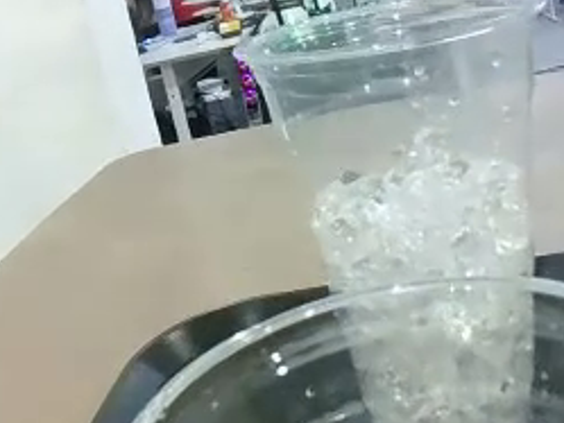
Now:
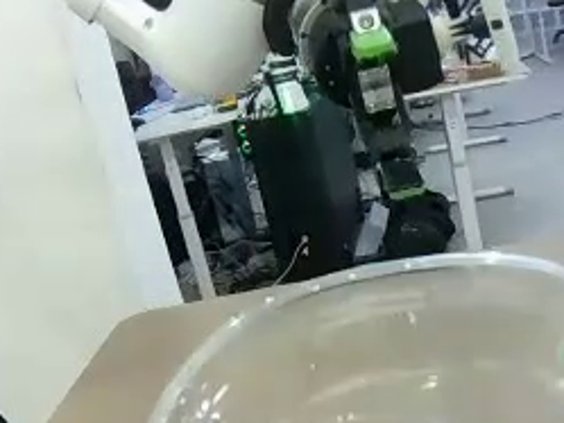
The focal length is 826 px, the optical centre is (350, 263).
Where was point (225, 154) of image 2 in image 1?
[228, 93]
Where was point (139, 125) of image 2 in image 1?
[143, 52]
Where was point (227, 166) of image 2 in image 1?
[230, 104]
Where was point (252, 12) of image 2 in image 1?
out of view
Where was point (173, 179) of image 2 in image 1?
[174, 109]
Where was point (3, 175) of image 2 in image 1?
out of view
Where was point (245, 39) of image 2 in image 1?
out of view
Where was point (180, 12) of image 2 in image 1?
out of view
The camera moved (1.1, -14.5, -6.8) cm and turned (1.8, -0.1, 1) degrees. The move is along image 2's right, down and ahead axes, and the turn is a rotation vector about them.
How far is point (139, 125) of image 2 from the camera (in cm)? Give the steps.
Match in image 1: (143, 52)
Lens distortion: too large to triangulate
Depth by eye ≈ 302.2 cm
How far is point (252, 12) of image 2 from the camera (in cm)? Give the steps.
Match in image 1: out of view, so can't triangulate
Depth by eye ≈ 65.4 cm
